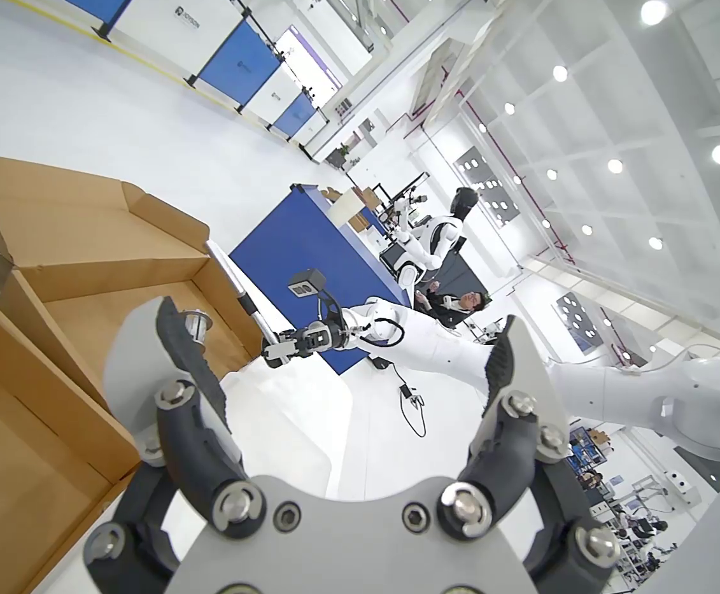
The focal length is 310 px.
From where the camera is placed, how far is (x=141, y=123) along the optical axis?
2104 millimetres

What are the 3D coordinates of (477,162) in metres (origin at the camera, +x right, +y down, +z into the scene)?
(2.713, -3.108, 7.093)

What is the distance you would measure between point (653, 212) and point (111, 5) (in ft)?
23.29

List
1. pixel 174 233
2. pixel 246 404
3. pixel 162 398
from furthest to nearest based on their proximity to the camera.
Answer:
pixel 174 233 > pixel 246 404 > pixel 162 398

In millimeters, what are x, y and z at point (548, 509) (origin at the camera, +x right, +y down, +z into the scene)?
(48, 53, 73)

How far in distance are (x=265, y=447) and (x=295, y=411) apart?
6.41 inches

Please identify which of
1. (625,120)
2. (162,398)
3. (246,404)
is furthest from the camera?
(625,120)

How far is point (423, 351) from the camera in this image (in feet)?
1.84

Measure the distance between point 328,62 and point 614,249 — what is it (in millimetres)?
6480

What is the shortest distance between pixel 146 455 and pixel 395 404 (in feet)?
8.84

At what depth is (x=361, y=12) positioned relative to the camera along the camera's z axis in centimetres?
510.0

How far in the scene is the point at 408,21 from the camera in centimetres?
551.2

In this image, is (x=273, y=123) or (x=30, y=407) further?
(x=273, y=123)

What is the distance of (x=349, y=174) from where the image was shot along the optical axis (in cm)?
729.4

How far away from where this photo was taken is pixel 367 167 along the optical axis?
7.27 m

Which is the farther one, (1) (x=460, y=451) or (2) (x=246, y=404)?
(1) (x=460, y=451)

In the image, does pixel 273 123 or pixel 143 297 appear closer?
pixel 143 297

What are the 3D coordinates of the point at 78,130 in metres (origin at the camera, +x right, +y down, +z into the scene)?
(-1.489, -0.888, 1.497)

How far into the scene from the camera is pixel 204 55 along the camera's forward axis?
3.36m

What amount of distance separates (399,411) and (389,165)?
6.21m

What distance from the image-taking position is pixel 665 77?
3.33 meters

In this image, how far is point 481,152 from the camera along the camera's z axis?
7.03 meters

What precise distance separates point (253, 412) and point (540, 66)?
655.1cm
